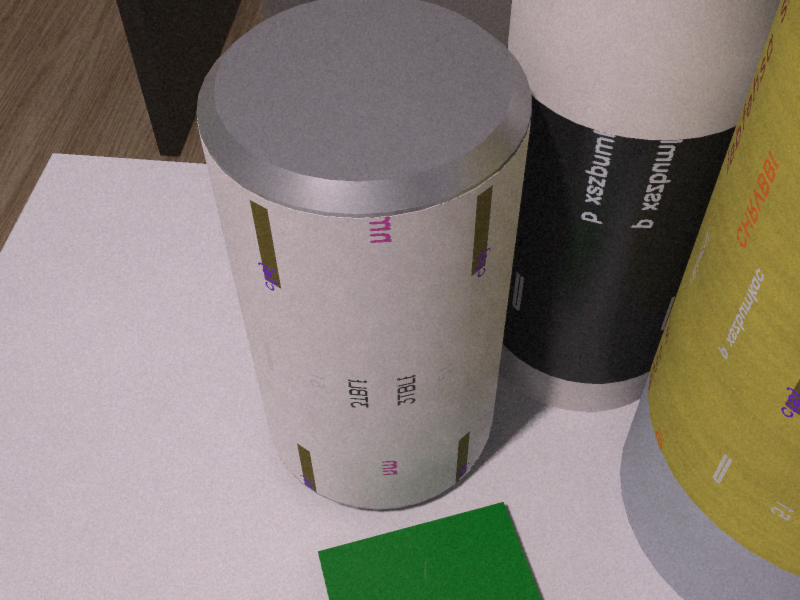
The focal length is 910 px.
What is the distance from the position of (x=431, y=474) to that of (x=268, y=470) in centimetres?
5.1

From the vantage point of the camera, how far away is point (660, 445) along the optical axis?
216mm

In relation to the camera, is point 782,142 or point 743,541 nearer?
point 782,142

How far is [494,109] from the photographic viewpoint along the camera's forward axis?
6.71 inches

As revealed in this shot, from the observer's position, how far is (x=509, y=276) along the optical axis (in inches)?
8.20

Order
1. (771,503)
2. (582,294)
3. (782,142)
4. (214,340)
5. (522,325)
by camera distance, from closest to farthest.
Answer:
(782,142)
(771,503)
(582,294)
(522,325)
(214,340)

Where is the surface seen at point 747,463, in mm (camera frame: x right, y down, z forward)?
(70, 33, 184)

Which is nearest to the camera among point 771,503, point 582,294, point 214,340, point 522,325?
point 771,503

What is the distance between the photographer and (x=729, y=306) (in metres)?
0.171

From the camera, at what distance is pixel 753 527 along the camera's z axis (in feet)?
0.639

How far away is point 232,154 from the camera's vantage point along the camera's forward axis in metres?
0.166

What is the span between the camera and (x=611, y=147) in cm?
19.3

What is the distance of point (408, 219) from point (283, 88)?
0.125 feet

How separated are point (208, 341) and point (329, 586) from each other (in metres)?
0.092

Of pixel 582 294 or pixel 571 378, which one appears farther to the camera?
pixel 571 378

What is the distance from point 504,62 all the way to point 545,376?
11.0cm

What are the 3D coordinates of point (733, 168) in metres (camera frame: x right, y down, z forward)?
(0.061, -0.024, 0.166)

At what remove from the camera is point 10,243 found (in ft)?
1.040

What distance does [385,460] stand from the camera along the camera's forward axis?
0.227 meters

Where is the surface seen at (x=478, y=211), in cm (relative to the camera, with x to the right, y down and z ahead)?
(1.5, -1.7, 17.0)

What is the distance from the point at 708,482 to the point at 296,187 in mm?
112

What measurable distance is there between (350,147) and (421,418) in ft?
0.251
